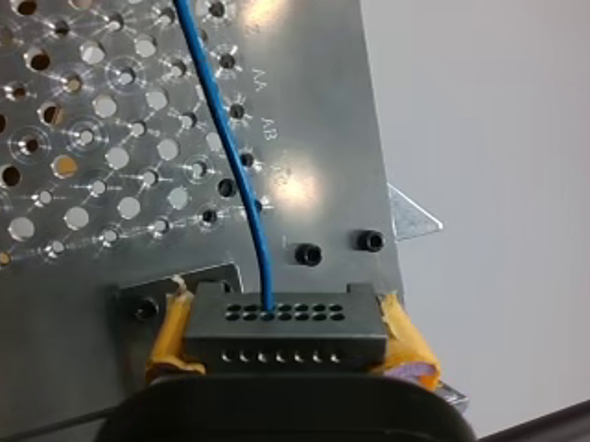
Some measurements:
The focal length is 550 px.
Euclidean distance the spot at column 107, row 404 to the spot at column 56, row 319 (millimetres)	40
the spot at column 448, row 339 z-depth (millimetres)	315
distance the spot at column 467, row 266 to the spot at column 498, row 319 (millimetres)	39
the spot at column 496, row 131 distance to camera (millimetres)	312
